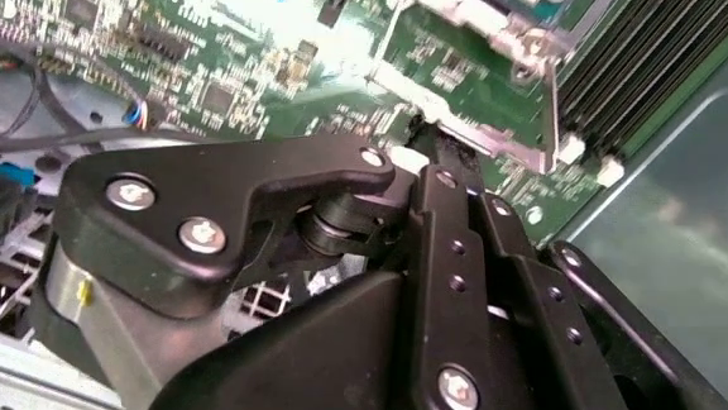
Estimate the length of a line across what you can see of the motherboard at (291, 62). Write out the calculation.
Physical size: about 26.5 cm
Edges: (52, 62), (721, 62)
Size in the image = 721 - 52 = 669 px
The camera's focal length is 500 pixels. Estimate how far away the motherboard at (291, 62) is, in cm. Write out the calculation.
Distance from the camera = focal length * physical size / size in the image = 500 * 26.5 / 669 = 19.8 cm
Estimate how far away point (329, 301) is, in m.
0.079
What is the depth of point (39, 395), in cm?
18.6
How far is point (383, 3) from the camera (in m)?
0.185
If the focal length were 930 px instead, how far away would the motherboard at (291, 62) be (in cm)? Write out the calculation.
Distance from the camera = focal length * physical size / size in the image = 930 * 26.5 / 669 = 36.8 cm
